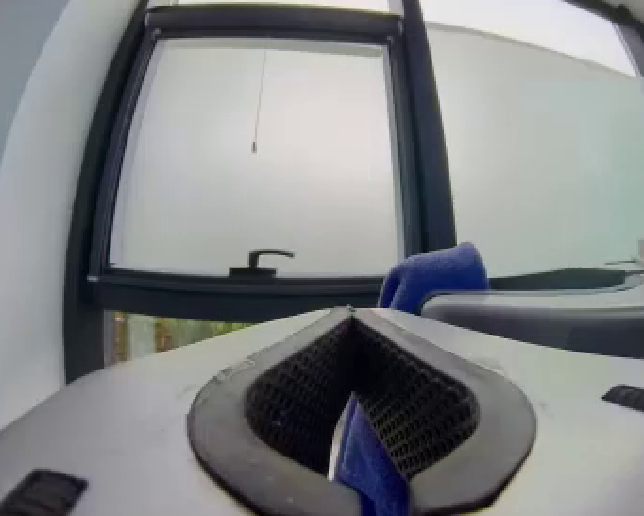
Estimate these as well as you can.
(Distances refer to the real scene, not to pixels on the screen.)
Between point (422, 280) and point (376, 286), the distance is 60.4 centimeters.
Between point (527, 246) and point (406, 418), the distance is 92.1 centimeters.
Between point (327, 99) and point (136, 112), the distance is 57.4 centimeters.
